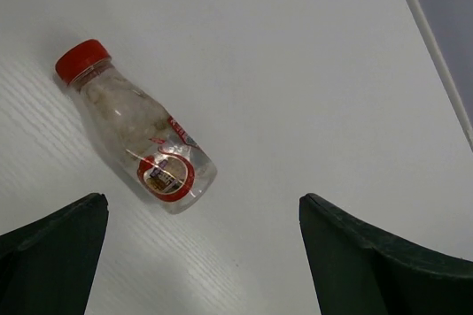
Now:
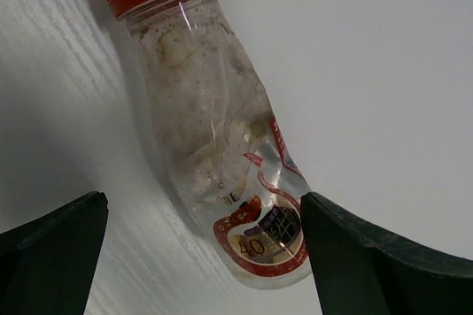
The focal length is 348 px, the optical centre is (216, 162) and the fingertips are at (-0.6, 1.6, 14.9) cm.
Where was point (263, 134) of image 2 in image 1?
[164, 127]
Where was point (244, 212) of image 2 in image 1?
[144, 163]
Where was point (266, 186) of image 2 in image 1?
[162, 152]
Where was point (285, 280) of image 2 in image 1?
[184, 199]
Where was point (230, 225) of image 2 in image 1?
[142, 172]
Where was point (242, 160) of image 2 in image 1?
[147, 141]
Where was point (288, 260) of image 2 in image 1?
[181, 187]
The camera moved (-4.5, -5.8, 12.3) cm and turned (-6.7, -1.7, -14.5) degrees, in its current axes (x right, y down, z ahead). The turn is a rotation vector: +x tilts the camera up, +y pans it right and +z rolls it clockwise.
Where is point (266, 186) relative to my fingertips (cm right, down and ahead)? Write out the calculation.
Same point in image 1: (162, 152)
Lens distortion: small
With the camera's turn undone = (162, 152) rotated by (6.7, 1.7, 14.5) degrees = (181, 99)
Disparity in y = 99 - 186 = -87 px
Pixels from centre = 99 - 162 = -63 px
Depth = (focal length * move down - pixels from centre * move ahead) / disparity = (348 * (-5.8) - (-63) * 12.3) / (-87) = (-2018.4 - (-774.9)) / (-87) = -1243.5 / (-87) = 14.3 cm
Right of the camera = (x - centre x) * depth / focal length = (266 - 216) * 14.3 / 348 = 2.1 cm
Down from the camera = (y - centre y) * depth / focal length = (186 - 162) * 14.3 / 348 = 1.0 cm
From the fingertips = (right, down, depth) - fingertips = (2.1, 1.0, 14.3) - (-0.6, 1.6, 14.9) = (2.7, -0.6, -0.6) cm
If I closed now, would that point be between the fingertips? maybe
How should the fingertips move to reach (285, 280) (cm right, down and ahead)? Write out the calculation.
Same point in image 1: (184, 199)
Lens distortion: small
With the camera's turn undone = (184, 199) rotated by (6.7, 1.7, 14.5) degrees = (191, 151)
Disparity in y = 151 - 280 = -129 px
Pixels from centre = 151 - 162 = -11 px
Depth = (focal length * move down - pixels from centre * move ahead) / disparity = (348 * (-5.8) - (-11) * 12.3) / (-129) = (-2018.4 - (-135.3)) / (-129) = -1883.1 / (-129) = 14.6 cm
Right of the camera = (x - centre x) * depth / focal length = (285 - 216) * 14.6 / 348 = 2.9 cm
Down from the camera = (y - centre y) * depth / focal length = (280 - 162) * 14.6 / 348 = 5.0 cm
From the fingertips = (right, down, depth) - fingertips = (2.9, 5.0, 14.6) - (-0.6, 1.6, 14.9) = (3.5, 3.4, -0.3) cm
If I closed now, would that point be between the fingertips? no
